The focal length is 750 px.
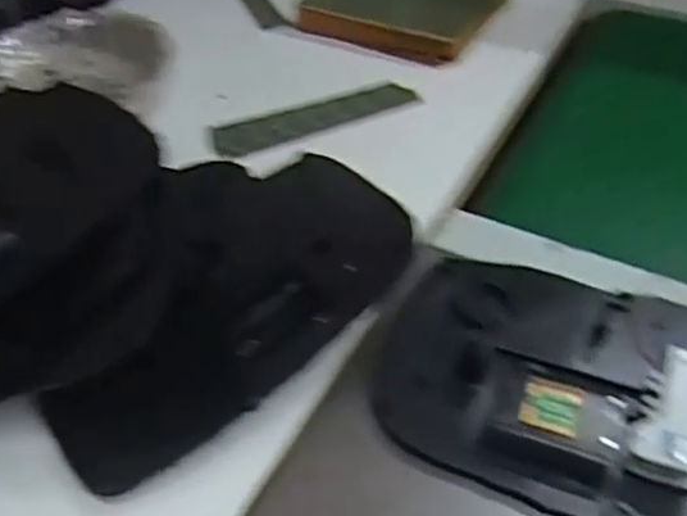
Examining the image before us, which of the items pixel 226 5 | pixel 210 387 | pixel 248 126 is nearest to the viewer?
pixel 210 387

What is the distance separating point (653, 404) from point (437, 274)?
143 mm

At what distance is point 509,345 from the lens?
1.334 ft

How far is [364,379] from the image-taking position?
0.411 m

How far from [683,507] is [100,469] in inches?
11.29

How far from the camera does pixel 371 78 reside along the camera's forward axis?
63.5 cm

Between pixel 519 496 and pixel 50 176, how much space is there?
304mm

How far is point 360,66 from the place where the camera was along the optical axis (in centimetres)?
64.6

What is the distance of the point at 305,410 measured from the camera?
0.398 m

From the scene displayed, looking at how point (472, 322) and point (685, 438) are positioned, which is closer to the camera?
point (685, 438)

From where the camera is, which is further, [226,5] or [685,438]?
[226,5]

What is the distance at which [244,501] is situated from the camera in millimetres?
374

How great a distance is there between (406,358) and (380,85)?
0.290 metres

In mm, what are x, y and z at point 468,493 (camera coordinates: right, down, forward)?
(61, 115, 368)

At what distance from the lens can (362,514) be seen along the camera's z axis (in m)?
0.366

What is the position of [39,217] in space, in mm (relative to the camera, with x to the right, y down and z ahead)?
(-166, -22, 404)

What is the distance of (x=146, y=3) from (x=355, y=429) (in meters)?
0.543

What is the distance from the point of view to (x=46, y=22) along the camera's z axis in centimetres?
67.7

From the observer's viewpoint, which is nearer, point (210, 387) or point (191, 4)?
point (210, 387)

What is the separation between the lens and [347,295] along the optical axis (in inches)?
17.12

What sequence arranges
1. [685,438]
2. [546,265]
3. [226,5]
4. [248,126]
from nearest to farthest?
[685,438]
[546,265]
[248,126]
[226,5]

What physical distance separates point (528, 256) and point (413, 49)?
0.256m

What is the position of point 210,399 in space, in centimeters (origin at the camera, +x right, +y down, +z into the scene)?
(-7.0, 7.4, 38.9)
